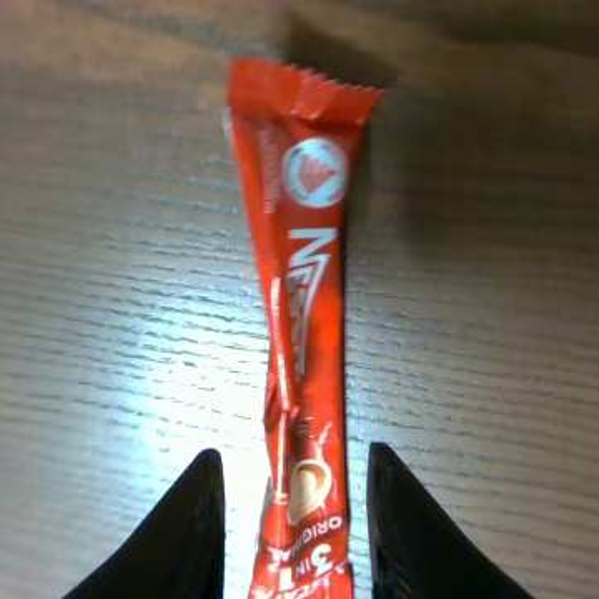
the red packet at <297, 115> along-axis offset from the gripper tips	5 cm
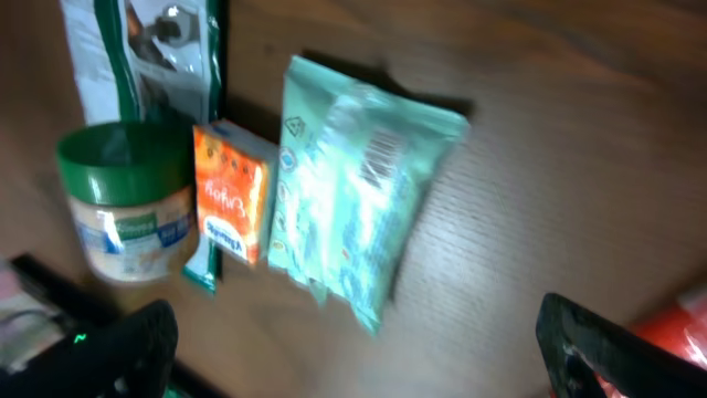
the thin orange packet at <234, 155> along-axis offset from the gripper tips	11 cm
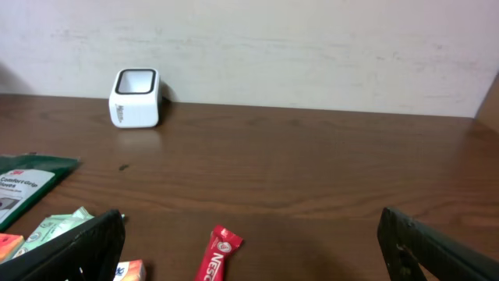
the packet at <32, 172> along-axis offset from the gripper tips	22 cm
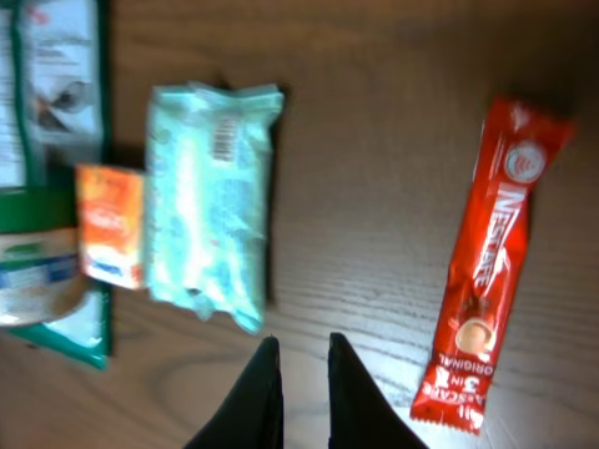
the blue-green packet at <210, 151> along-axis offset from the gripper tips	14 cm
